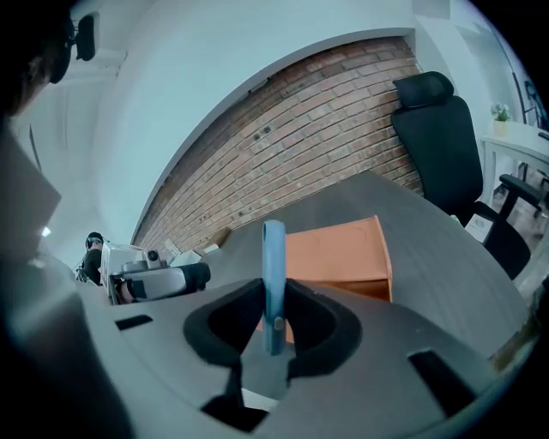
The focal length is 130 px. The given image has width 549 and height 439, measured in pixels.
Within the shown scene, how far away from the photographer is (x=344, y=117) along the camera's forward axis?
1.645 ft

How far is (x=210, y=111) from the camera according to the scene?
48.8 cm

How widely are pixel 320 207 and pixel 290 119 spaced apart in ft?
1.559

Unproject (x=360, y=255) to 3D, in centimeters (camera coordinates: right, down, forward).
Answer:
(15.1, 6.6, 19.7)

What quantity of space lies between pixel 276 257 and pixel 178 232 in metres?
1.538

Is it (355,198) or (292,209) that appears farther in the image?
(292,209)

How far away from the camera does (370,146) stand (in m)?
0.535

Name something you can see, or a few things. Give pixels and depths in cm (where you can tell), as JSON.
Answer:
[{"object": "brick wall", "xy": [326, 112], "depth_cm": 51.3}, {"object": "flat light-blue strip", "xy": [273, 249], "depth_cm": 10.1}, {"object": "black office chair", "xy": [437, 147]}]

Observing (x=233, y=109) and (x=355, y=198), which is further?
(x=233, y=109)

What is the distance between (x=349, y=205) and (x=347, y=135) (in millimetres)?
392

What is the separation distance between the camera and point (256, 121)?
1.967 ft

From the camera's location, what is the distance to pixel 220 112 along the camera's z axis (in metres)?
0.543

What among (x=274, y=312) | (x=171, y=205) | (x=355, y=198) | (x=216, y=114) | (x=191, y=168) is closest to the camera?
(x=274, y=312)

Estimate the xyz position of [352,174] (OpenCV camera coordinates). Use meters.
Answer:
(0.429, -0.238, 0.630)

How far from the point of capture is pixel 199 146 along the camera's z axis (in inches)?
28.42

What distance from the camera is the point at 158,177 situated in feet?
2.456

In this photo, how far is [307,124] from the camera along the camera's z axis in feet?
1.849

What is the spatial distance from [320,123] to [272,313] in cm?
75.3
